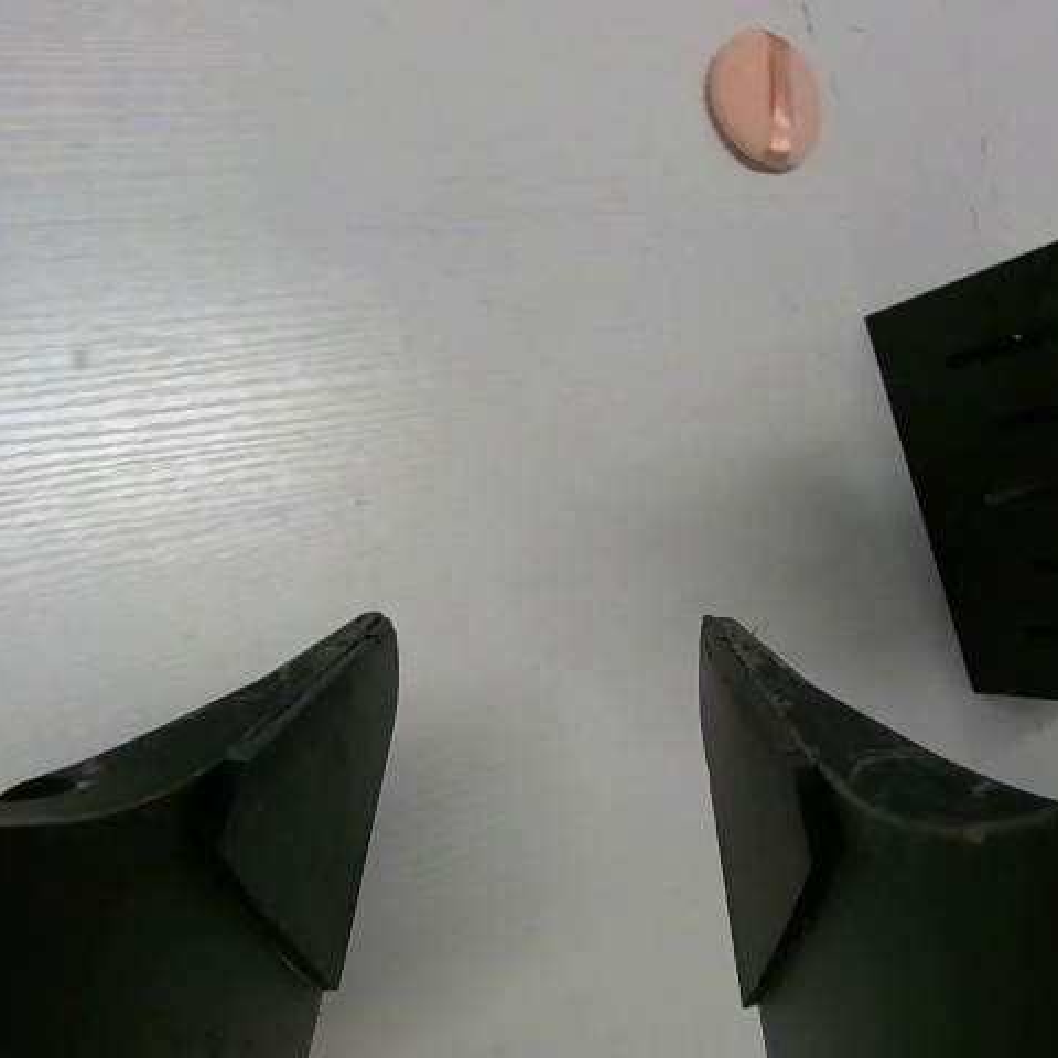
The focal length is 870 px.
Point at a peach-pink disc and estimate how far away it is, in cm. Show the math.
Location: (761, 87)
Edge pixels: (719, 52), (814, 147)
Size in the image = √((814 - 719)² + (147 - 52)²) = 134 px
Physical size ≈ 5.8 cm
Depth = focal length · physical size / size in the image = 870 · 5.8 / 134 = 37.7 cm
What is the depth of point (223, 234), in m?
0.27
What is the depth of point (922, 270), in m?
0.42
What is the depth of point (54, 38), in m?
0.25
